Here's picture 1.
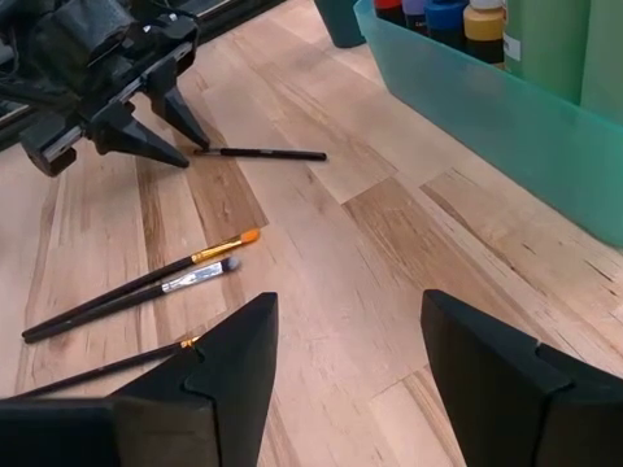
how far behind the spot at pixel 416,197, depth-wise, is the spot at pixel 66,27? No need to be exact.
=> Approx. 59mm
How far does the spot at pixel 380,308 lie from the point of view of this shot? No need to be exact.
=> Approx. 203mm
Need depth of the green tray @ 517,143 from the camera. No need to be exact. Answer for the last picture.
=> Approx. 203mm
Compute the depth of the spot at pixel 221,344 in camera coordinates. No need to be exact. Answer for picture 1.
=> Approx. 74mm
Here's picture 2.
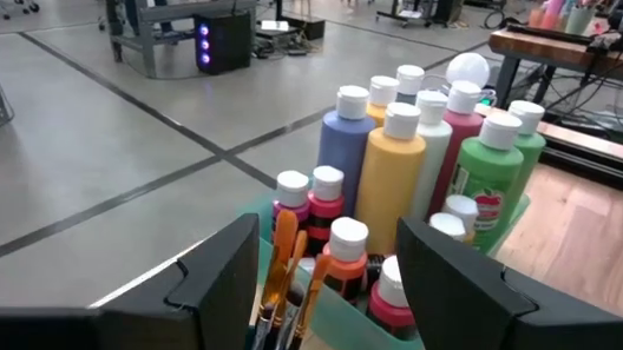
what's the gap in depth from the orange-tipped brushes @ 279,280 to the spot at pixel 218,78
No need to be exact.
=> Approx. 3202mm
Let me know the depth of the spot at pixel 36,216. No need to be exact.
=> Approx. 1659mm
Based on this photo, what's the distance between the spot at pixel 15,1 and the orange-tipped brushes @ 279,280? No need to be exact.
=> Approx. 6605mm
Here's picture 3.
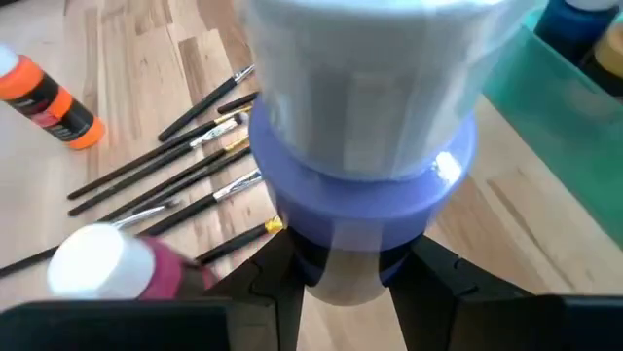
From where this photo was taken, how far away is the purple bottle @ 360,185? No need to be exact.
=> Approx. 54mm
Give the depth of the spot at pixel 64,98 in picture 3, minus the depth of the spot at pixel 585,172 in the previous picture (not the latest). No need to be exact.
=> -342mm
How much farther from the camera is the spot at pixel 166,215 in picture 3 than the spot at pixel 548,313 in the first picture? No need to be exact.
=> 56mm
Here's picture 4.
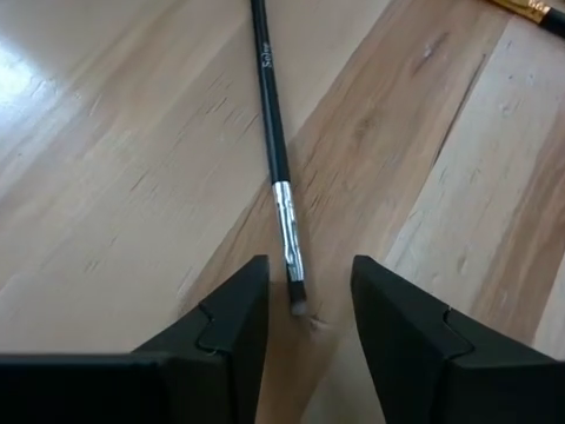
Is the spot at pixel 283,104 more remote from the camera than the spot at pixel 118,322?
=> Yes
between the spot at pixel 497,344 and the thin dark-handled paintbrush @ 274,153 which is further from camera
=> The thin dark-handled paintbrush @ 274,153
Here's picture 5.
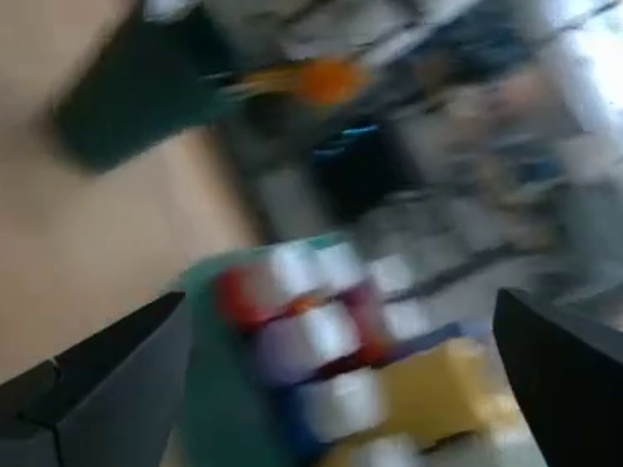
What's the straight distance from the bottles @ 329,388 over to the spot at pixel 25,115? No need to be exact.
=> Approx. 237mm
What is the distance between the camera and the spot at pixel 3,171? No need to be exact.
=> Approx. 281mm
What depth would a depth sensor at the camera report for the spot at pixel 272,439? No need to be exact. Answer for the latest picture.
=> Approx. 249mm
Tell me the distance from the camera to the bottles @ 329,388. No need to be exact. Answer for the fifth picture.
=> Approx. 254mm
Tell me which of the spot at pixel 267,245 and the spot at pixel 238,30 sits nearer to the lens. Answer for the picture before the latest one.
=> The spot at pixel 267,245
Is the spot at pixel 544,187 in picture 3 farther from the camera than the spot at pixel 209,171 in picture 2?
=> No
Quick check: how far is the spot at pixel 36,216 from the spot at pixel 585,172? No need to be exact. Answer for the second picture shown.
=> Approx. 1976mm
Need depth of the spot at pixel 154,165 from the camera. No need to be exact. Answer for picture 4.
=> Approx. 121mm
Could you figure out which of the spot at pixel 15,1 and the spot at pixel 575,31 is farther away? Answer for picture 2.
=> The spot at pixel 15,1
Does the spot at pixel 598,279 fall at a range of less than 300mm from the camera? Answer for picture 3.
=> Yes
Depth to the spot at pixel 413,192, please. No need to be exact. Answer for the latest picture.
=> Approx. 2785mm
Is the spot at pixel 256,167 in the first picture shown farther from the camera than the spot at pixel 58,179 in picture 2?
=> No
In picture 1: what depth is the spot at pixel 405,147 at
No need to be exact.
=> Approx. 282mm
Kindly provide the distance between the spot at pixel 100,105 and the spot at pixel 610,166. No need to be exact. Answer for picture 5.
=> Approx. 2711mm
